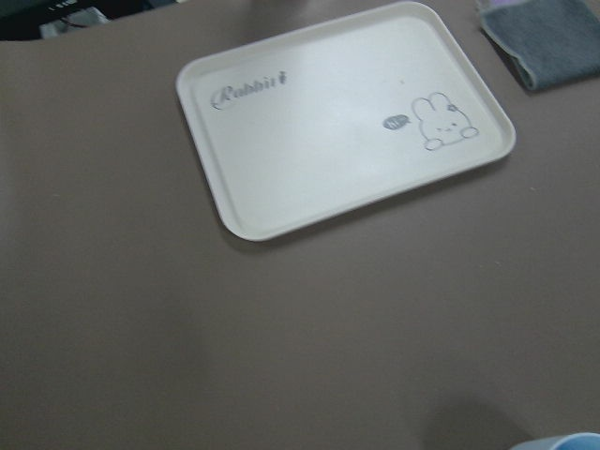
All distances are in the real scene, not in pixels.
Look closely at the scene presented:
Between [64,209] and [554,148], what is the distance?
0.49m

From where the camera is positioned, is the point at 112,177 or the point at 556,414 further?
the point at 112,177

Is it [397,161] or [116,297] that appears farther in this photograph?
[397,161]

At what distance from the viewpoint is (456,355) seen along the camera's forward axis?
364mm

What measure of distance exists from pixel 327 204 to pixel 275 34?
0.23 m

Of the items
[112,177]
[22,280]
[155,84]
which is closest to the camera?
[22,280]

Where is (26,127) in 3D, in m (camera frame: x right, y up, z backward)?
(-0.287, 0.105, -0.456)

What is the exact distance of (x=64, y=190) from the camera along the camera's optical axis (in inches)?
16.84

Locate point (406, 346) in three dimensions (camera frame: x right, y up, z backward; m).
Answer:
(0.089, -0.100, -0.368)

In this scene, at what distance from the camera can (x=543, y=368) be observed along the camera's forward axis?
0.36 m

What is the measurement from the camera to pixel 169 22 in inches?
20.24

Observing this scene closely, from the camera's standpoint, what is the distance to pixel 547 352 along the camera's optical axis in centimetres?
36.5

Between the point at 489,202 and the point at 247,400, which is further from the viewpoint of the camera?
the point at 489,202

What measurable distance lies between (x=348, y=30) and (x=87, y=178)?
1.081 feet

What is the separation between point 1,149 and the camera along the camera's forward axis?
1.465 ft

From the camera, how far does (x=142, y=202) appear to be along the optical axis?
1.384 ft

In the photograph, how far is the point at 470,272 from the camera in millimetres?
393

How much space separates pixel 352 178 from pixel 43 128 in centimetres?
32.6

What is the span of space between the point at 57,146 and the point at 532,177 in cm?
48.0

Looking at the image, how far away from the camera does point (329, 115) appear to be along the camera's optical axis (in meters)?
0.46

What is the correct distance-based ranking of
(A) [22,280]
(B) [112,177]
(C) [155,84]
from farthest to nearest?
(C) [155,84], (B) [112,177], (A) [22,280]

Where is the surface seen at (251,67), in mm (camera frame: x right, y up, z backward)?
(-54, 179, -485)

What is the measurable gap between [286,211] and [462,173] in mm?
179
